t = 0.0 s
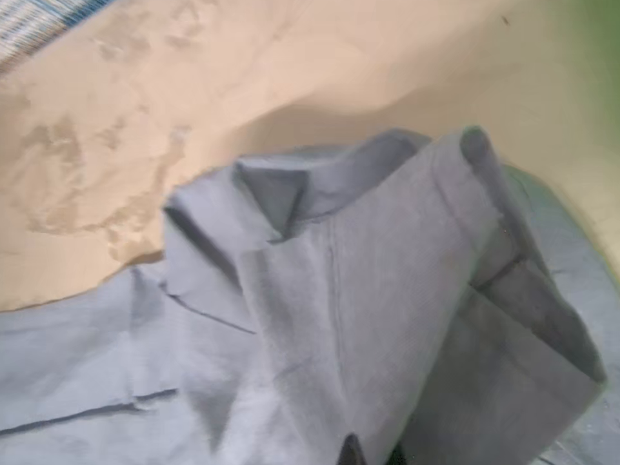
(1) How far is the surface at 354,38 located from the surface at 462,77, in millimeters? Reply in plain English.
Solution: The segment joining the surface at 354,38 and the surface at 462,77 has a length of 76 mm.
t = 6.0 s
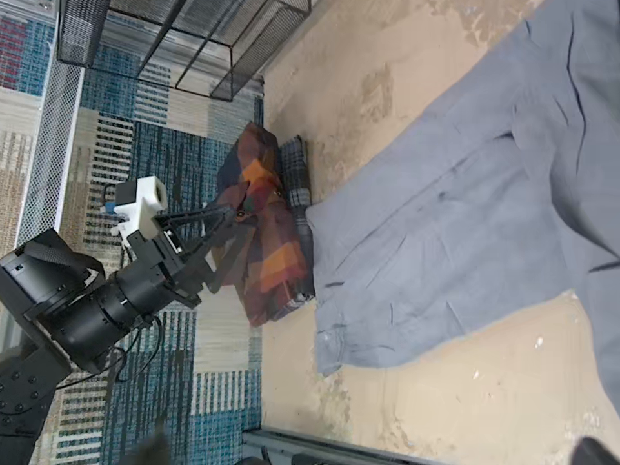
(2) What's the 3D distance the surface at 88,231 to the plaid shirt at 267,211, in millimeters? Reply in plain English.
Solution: The straight-line distance between the surface at 88,231 and the plaid shirt at 267,211 is 349 mm.
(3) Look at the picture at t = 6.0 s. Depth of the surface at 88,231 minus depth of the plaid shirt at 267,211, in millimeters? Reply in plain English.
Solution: The offset in depth of the surface at 88,231 relative to the plaid shirt at 267,211 is 124 mm.
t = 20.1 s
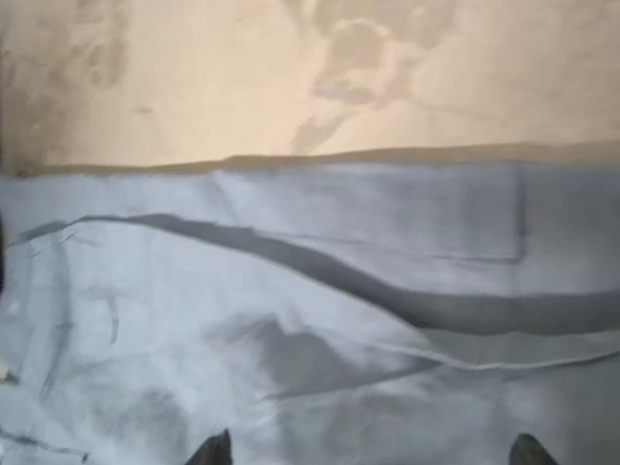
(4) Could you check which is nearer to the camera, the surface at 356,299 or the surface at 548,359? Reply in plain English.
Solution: Measured from the camera, the closer of the surface at 356,299 and the surface at 548,359 is the surface at 548,359.
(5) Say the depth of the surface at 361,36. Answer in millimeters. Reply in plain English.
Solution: The camera is separated from the surface at 361,36 by 172 mm.
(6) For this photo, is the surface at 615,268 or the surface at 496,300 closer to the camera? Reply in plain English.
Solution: Of the surface at 615,268 and the surface at 496,300, the camera is closer to the surface at 615,268.
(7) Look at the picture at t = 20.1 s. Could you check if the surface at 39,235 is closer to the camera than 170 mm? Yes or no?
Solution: No.
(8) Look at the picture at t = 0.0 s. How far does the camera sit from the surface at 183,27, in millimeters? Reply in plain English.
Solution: The depth of the surface at 183,27 is 353 mm.
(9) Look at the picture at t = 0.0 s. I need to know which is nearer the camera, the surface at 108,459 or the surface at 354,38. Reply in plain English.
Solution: Of the two, the surface at 108,459 and the surface at 354,38, the one nearest the camera is the surface at 354,38.
